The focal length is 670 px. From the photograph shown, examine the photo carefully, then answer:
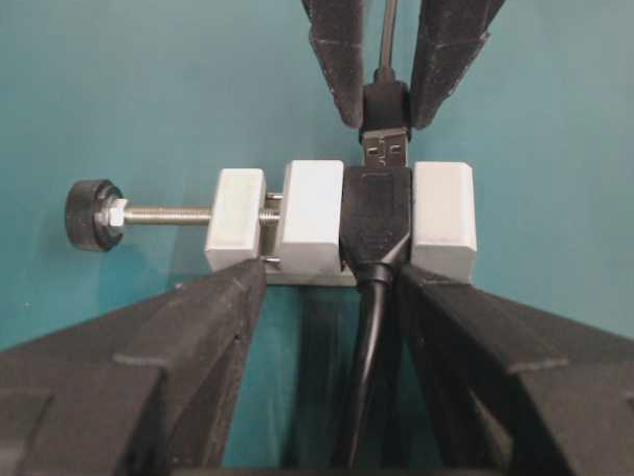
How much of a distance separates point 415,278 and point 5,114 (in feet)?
0.522

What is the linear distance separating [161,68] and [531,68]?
12.4cm

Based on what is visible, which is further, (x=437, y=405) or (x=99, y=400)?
(x=437, y=405)

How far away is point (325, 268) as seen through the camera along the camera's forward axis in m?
0.165

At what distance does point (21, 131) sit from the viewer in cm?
22.1

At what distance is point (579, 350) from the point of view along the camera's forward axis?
0.320 ft

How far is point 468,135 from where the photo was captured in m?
0.210

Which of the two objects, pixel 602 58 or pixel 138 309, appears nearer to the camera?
pixel 138 309

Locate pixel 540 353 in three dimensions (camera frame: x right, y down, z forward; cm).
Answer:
(3.2, 1.7, 9.6)

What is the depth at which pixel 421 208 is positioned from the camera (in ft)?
0.512

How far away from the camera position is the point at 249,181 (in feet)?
0.575

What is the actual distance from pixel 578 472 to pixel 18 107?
0.689ft

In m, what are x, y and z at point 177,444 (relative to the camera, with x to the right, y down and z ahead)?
(-0.018, 0.027, 0.087)

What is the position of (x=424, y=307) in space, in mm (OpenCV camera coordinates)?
(22, 14, 138)

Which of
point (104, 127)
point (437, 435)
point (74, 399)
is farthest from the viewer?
point (104, 127)

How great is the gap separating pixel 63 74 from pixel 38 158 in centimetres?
3.6

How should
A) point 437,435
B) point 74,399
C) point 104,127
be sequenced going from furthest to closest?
point 104,127, point 437,435, point 74,399

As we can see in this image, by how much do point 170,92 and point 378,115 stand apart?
7.9 cm

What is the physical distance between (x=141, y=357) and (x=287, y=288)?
0.322ft

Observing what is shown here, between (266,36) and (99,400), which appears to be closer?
(99,400)

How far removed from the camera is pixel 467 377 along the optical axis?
116 mm

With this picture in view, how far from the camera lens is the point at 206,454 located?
12.1cm

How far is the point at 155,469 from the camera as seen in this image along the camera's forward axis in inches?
3.35
